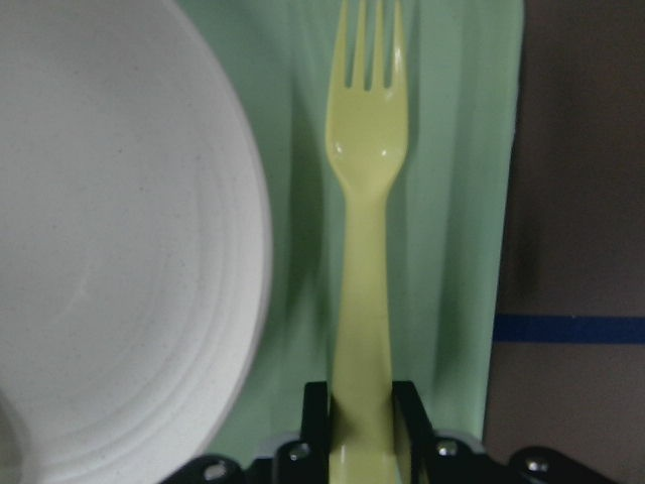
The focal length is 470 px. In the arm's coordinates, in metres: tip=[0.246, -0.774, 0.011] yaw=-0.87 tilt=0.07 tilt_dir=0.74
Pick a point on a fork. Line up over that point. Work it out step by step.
Fork: at (366, 136)
Spot straight below the gripper: (359, 412)
Offset right in the picture ≈ 0.004 m
Offset up in the picture ≈ 0.093 m
Picture right, in the arm's axes = (cos(yaw), sin(yaw)) = (cos(-0.87), sin(-0.87)) = (0.645, -0.764)
Picture up, in the arm's axes = (-sin(yaw), cos(yaw)) = (0.764, 0.645)
Move = offset right × picture right + offset up × picture up = 0.004 × (0.645, -0.764) + 0.093 × (0.764, 0.645) = (0.074, 0.057) m
Goal = tip + move = (0.246, -0.774) + (0.074, 0.057) = (0.320, -0.717) m
Length of the move = √(0.074² + 0.057²) = 0.093 m
Lined up to begin with (within 0.02 m)? 0.093 ≥ 0.02, so no
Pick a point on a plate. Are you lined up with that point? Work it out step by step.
Plate: at (135, 227)
Spot straight below the gripper: (359, 412)
Offset right in the picture ≈ -0.074 m
Offset up in the picture ≈ 0.065 m
Picture right, in the arm's axes = (cos(yaw), sin(yaw)) = (cos(-0.87), sin(-0.87)) = (0.645, -0.764)
Picture up, in the arm's axes = (-sin(yaw), cos(yaw)) = (0.764, 0.645)
Move = offset right × picture right + offset up × picture up = -0.074 × (0.645, -0.764) + 0.065 × (0.764, 0.645) = (0.002, 0.098) m
Goal = tip + move = (0.246, -0.774) + (0.002, 0.098) = (0.248, -0.676) m
Length of the move = √(0.002² + 0.098²) = 0.098 m
Lined up (within 0.02 m)? 0.098 ≥ 0.02, so no
